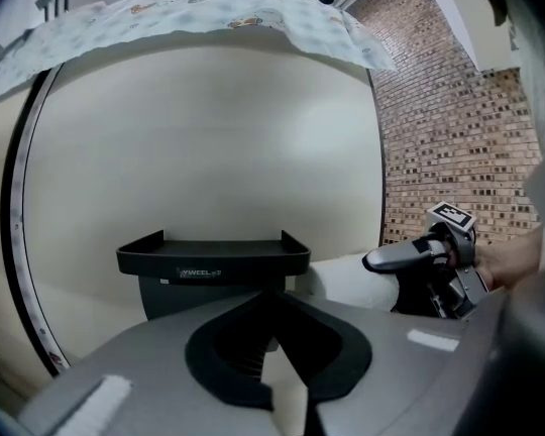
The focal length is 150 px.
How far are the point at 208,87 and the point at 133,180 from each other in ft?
0.623

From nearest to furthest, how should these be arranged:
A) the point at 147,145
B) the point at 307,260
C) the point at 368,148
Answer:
the point at 307,260 → the point at 147,145 → the point at 368,148

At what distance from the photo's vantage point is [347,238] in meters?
0.260

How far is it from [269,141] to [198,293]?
0.720 feet

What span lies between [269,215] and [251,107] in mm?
176

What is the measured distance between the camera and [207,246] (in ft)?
0.575

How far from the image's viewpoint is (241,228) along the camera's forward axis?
21.6 cm

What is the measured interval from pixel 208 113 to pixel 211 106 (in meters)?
0.014

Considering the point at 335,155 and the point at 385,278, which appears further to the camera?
the point at 335,155

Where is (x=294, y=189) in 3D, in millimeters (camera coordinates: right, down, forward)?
(34, -45, 233)

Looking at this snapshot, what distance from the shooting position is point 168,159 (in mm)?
188

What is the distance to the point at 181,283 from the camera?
107mm

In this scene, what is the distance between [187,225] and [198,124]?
0.152 meters

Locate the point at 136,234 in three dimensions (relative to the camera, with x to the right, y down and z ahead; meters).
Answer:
(-0.202, 0.025, 0.181)

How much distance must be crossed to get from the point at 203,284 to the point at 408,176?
6.757 ft

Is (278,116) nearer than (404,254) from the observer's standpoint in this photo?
No

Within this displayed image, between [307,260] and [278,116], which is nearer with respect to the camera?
[307,260]

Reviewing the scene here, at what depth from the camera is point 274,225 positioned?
0.227 m

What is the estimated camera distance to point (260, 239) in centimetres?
22.3

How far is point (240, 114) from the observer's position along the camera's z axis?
0.684 feet

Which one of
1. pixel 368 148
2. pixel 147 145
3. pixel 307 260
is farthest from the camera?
pixel 368 148

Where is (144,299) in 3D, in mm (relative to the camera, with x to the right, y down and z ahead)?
(-118, 76, 106)

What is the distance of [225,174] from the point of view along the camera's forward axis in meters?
0.208
